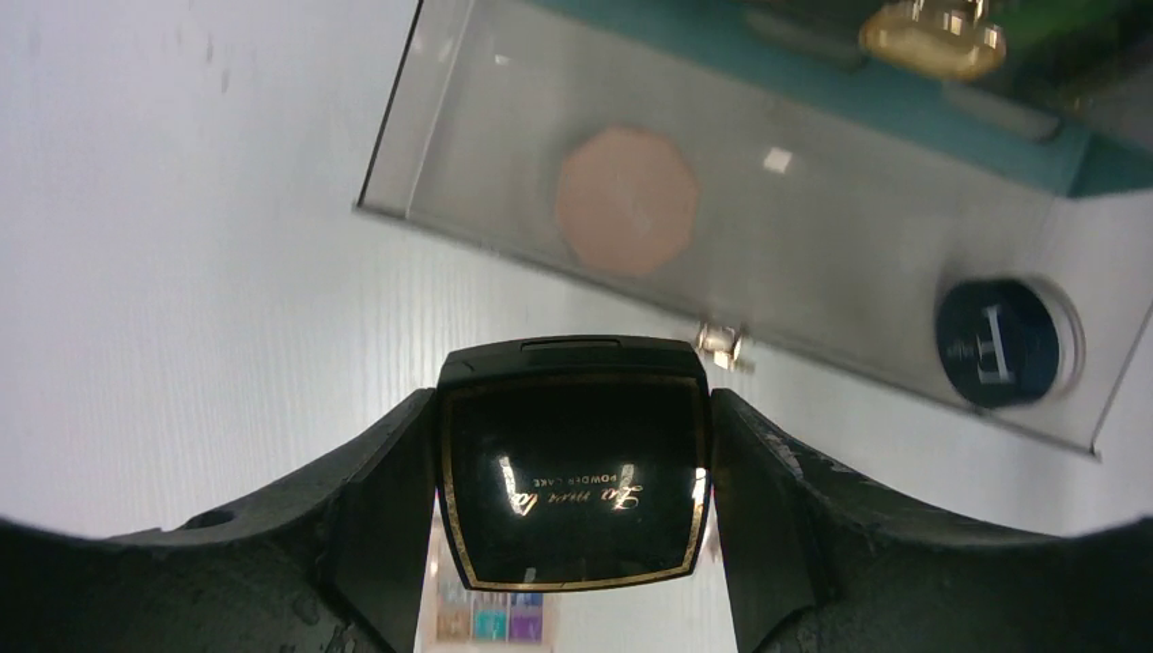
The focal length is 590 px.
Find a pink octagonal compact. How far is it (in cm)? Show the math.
Pixel: (626, 200)
Edges: (614, 276), (638, 127)
Apparent span = sqrt((638 - 614)^2 + (276 - 127)^2) = 151 px
Actual span: about 6.7 cm
Depth = focal length * actual span / apparent span = 590 * 6.7 / 151 = 26.2 cm
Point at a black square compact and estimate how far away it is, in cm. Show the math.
Pixel: (575, 470)
Edges: (438, 471), (710, 456)
Apparent span = sqrt((710 - 438)^2 + (471 - 456)^2) = 272 px
Actual span: about 5.8 cm
Depth = focal length * actual span / apparent span = 590 * 5.8 / 272 = 12.6 cm
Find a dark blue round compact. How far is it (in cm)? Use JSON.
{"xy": [995, 343], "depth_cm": 26.6}
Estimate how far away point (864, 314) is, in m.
0.310
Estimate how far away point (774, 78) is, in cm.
29.6
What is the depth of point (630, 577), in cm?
13.0
